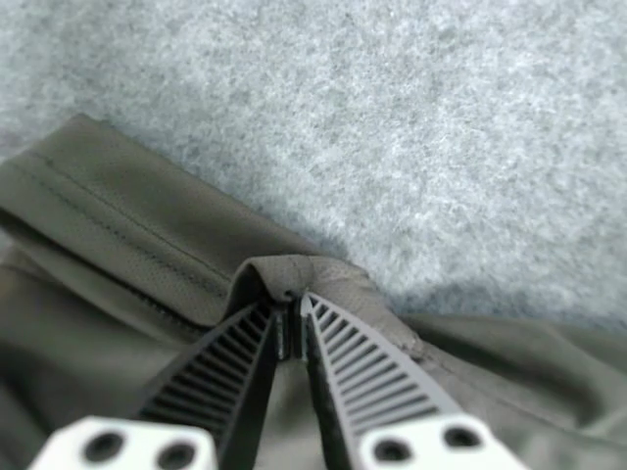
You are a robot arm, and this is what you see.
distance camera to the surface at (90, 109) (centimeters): 13.4
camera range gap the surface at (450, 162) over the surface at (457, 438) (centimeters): 5.9
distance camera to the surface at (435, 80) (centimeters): 13.3
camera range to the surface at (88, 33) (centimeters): 13.1
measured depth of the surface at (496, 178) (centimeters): 13.5
